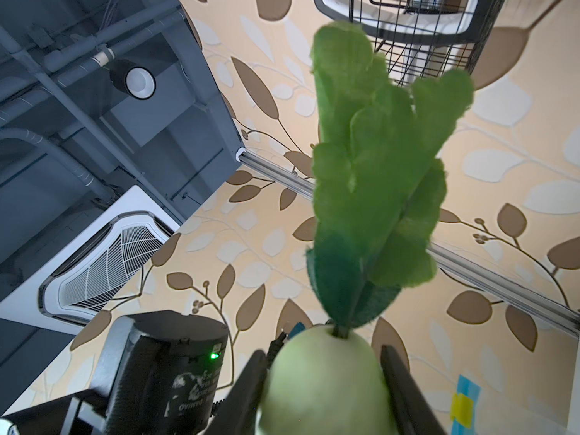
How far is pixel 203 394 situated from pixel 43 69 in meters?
1.837

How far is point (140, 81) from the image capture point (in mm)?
1589

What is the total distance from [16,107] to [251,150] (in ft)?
4.252

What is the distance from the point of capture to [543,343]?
0.480 m

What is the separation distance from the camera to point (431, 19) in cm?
17.1

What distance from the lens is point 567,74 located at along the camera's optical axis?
0.241m

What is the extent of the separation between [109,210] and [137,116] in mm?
655

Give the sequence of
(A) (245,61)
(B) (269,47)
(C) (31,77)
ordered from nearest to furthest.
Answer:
(B) (269,47) → (A) (245,61) → (C) (31,77)

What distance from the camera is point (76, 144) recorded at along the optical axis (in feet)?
5.752

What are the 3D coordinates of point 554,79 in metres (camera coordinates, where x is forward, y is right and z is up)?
(0.251, 0.293, 0.143)

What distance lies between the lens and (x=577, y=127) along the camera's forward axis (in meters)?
0.264

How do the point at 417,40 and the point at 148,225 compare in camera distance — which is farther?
the point at 148,225

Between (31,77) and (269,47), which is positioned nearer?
(269,47)

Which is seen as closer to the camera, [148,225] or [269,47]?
[269,47]

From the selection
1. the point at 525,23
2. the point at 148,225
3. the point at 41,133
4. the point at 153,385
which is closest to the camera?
the point at 153,385

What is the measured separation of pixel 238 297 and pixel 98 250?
5.426 ft

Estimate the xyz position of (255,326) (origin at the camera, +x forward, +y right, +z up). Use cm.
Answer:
(63.1, -7.6, -24.0)

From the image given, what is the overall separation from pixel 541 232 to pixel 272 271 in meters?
0.566

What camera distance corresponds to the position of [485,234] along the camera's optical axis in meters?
0.474

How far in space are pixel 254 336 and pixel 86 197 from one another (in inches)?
74.99

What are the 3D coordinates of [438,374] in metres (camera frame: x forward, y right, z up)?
(0.500, 0.304, -0.302)

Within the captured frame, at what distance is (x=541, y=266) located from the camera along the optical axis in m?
0.438

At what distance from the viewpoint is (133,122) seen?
1.998 m
